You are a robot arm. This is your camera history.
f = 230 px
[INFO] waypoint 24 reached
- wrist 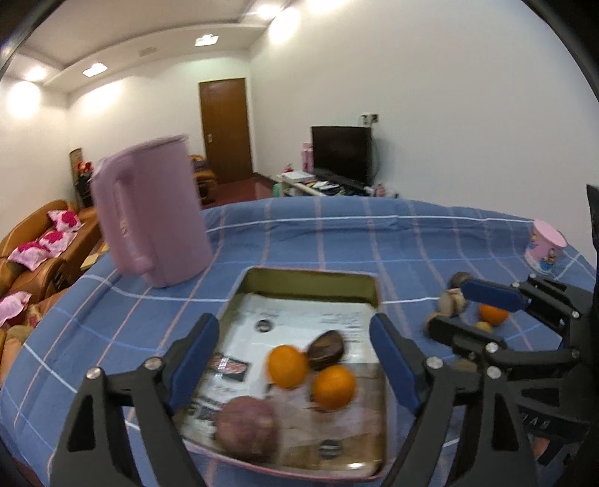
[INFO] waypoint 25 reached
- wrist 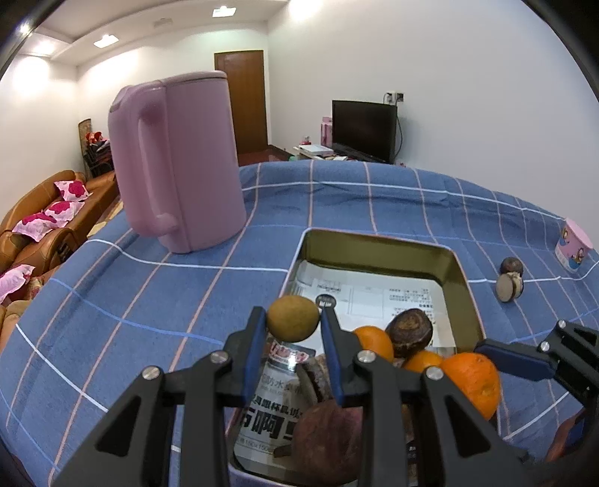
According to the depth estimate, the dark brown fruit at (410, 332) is 0.142 metres from the camera.
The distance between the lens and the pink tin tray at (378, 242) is 0.203 metres.
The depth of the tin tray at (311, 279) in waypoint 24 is 0.256 metres.
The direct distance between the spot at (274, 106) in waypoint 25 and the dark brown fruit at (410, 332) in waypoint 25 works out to 4.294 metres.
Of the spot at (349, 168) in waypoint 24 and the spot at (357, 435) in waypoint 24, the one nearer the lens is the spot at (357, 435) in waypoint 24.
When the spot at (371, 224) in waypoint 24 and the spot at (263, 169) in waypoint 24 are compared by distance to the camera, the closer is the spot at (371, 224) in waypoint 24.
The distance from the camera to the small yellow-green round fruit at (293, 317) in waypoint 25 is 0.110 metres.
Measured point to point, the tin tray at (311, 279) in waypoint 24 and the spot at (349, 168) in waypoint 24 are 1.638 metres apart.
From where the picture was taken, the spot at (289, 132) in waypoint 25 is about 3.173 metres away.
